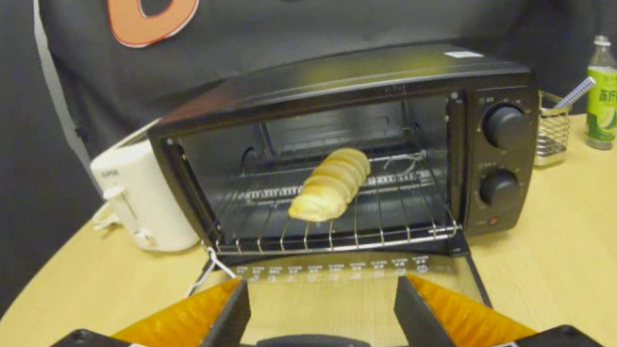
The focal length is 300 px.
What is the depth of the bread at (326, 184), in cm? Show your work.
Actual span ~ 4.6 cm
Opposite edges: (311, 175), (353, 200)
Span in the image = sqrt((353 - 311)**2 + (200 - 175)**2) = 49 px
Depth = focal length * actual span / span in the image = 300 * 4.6 / 49 = 28.2 cm
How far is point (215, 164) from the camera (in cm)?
31.2
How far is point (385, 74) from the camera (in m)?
0.220
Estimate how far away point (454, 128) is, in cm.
20.9
